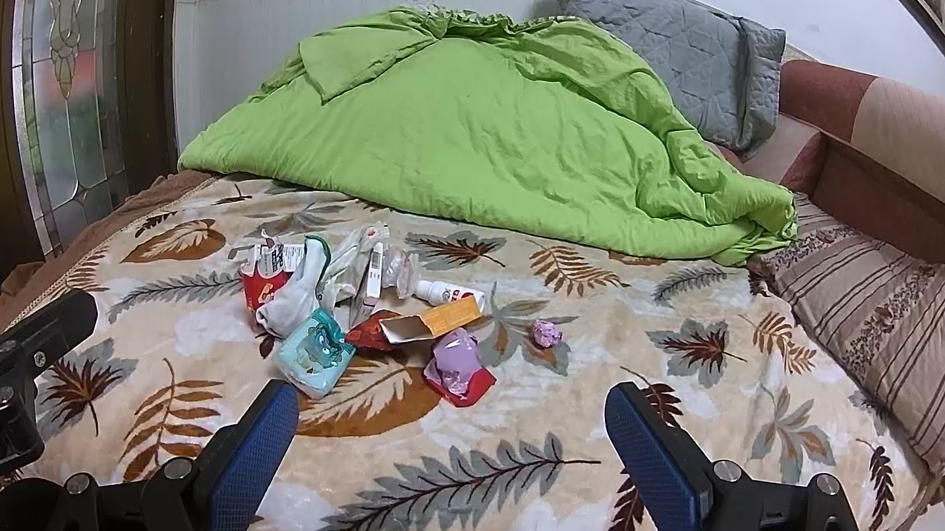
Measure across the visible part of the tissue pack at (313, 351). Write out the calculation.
Actual span ≈ 5.6 cm
Endpoints: (293, 331), (339, 377)
Span in the image = √((339 - 293)² + (377 - 331)²) = 65 px
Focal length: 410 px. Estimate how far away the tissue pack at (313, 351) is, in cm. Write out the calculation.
Depth = focal length × actual span / span in the image = 410 × 5.6 / 65 = 35.3 cm
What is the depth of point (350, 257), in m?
0.435
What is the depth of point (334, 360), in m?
0.339
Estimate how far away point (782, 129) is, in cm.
76.0
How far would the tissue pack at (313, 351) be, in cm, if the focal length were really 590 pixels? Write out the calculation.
Depth = focal length × actual span / span in the image = 590 × 5.6 / 65 = 50.8 cm
